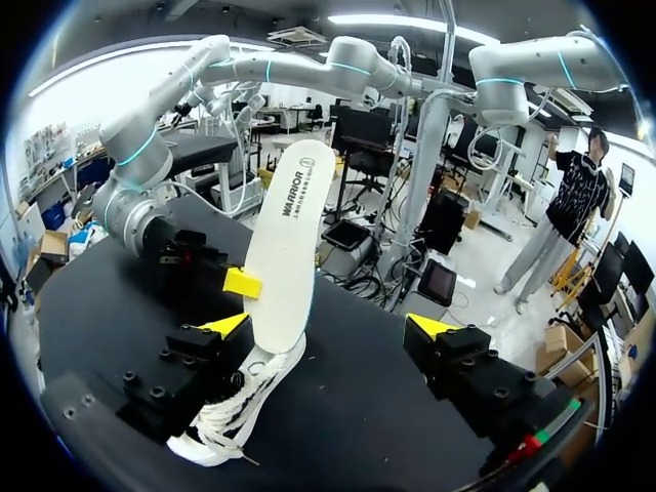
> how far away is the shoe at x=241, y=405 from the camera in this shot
Around 5.5 in
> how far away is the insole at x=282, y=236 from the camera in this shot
Around 8.9 in
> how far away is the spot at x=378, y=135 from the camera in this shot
Around 54.5 in
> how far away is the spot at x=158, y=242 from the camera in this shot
Around 8.3 in
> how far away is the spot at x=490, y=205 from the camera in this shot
Around 121.8 in
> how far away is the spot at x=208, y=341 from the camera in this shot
Around 2.5 in
